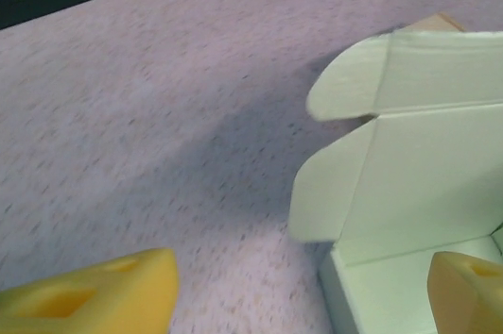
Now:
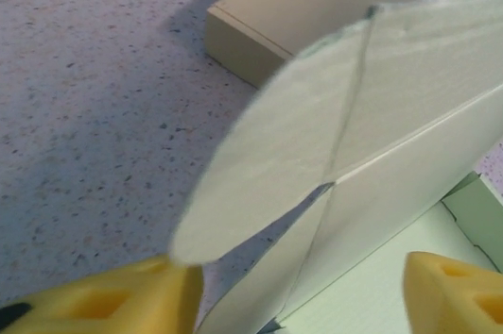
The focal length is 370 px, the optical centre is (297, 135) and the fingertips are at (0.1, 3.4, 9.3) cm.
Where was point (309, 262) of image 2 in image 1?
[361, 189]
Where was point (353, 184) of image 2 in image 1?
[387, 125]
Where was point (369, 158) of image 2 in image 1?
[400, 110]
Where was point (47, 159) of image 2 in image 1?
[220, 126]
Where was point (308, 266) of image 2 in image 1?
[360, 197]
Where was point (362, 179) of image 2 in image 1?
[394, 126]
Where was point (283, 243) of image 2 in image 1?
[347, 141]
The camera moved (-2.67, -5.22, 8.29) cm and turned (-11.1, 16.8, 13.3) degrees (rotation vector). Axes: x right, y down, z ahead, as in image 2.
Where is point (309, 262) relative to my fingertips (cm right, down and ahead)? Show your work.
In image 1: (361, 189)
Lens distortion: small
With the camera's turn undone = (361, 189) rotated by (11.1, -16.8, -13.3) degrees = (254, 114)
Parallax in y = 114 - 262 = -148 px
Pixels from centre = 114 - 135 = -21 px
Depth = (focal length * move down - pixels from centre * move ahead) / parallax = (370 * (-5.22) - (-21) * 8.29) / (-148) = (-1931.4 - (-174.09)) / (-148) = -1757.31 / (-148) = 11.9 cm
Right of the camera = (x - centre x) * depth / focal length = (309 - 297) * 11.9 / 370 = 0.4 cm
Down from the camera = (y - centre y) * depth / focal length = (262 - 135) * 11.9 / 370 = 4.1 cm
Offset = (right, down, depth) - fingertips = (0.4, 4.1, 11.9) - (0.1, 3.4, 9.3) = (0.3, 0.7, 2.6) cm
If I closed now, would that point be between the fingertips? no
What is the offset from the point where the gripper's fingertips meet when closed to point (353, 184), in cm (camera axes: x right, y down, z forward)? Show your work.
In image 1: (387, 125)
Lens distortion: small
With the camera's turn undone = (387, 125) rotated by (11.1, -16.8, -13.3) degrees = (265, 45)
Parallax in y = 45 - 184 = -139 px
Pixels from centre = 45 - 135 = -90 px
Depth = (focal length * move down - pixels from centre * move ahead) / parallax = (370 * (-5.22) - (-90) * 8.29) / (-139) = (-1931.4 - (-746.1)) / (-139) = -1185.3 / (-139) = 8.5 cm
Right of the camera = (x - centre x) * depth / focal length = (353 - 297) * 8.5 / 370 = 1.3 cm
Down from the camera = (y - centre y) * depth / focal length = (184 - 135) * 8.5 / 370 = 1.1 cm
Offset = (right, down, depth) - fingertips = (1.3, 1.1, 8.5) - (0.1, 3.4, 9.3) = (1.2, -2.3, -0.8) cm
If I closed now, would that point be between the fingertips? no
